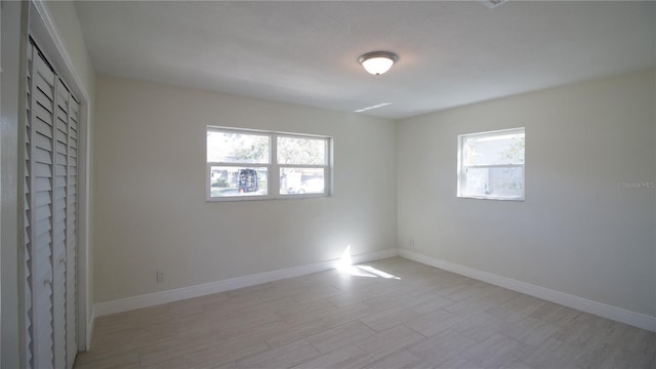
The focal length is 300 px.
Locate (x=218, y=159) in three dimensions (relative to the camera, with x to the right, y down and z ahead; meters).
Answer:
(-1.41, -0.32, 3.89)

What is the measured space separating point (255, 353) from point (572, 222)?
143 inches

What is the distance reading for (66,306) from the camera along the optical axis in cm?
208

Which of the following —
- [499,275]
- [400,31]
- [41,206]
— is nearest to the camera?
[41,206]

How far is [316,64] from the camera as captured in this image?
2871mm

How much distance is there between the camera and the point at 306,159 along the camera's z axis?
15.4 ft

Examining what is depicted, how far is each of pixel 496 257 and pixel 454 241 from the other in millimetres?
647

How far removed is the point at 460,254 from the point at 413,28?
3509mm

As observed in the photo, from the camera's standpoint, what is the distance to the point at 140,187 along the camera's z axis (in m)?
3.35

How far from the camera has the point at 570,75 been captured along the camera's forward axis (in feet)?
10.2

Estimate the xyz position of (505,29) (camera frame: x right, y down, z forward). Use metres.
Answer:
(1.29, -1.13, 2.20)

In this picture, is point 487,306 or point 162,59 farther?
point 487,306

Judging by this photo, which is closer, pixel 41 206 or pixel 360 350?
pixel 41 206

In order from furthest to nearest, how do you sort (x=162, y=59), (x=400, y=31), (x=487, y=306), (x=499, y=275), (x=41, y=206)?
(x=499, y=275) > (x=487, y=306) > (x=162, y=59) > (x=400, y=31) > (x=41, y=206)

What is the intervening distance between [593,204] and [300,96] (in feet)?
11.8

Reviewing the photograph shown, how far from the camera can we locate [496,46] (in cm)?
247

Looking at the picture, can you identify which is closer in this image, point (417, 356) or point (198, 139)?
point (417, 356)

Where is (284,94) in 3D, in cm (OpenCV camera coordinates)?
(-56, -116, 390)

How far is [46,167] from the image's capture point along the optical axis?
1573mm

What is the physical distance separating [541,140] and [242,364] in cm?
400

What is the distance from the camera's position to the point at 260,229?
413cm

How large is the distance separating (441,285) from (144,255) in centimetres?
369

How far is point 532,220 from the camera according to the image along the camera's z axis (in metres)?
3.74
